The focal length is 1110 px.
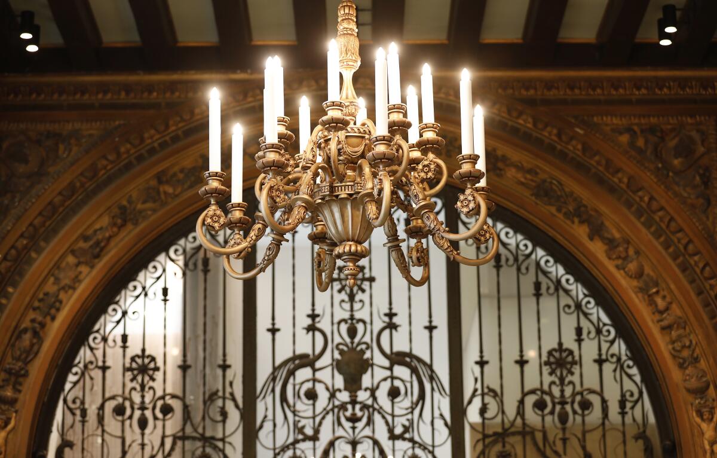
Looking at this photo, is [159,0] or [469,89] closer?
[469,89]

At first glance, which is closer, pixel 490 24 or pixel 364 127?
pixel 364 127

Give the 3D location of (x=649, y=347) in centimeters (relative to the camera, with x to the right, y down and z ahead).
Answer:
(168, 68, 642)

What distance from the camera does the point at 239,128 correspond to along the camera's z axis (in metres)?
4.08

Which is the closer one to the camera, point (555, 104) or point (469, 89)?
point (469, 89)

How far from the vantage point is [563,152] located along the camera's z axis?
6688mm

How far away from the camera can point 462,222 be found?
6770mm

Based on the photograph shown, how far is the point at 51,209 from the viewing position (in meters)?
6.52

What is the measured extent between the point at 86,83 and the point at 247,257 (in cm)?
143

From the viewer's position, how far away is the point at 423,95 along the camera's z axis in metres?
4.00

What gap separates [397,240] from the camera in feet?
13.3

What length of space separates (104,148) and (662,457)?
12.2 feet

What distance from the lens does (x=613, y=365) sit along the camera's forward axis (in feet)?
21.5

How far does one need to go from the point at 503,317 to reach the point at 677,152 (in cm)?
143

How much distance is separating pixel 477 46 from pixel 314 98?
1.03 meters

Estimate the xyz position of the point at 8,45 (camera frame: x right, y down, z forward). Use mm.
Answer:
(-2045, -1072, 6480)

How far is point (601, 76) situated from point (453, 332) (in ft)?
5.89

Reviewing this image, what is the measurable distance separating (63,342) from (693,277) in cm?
367

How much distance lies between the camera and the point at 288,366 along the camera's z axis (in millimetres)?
6582

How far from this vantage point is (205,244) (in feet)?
12.8

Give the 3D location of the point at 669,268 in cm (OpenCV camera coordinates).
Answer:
(182, 23, 648)
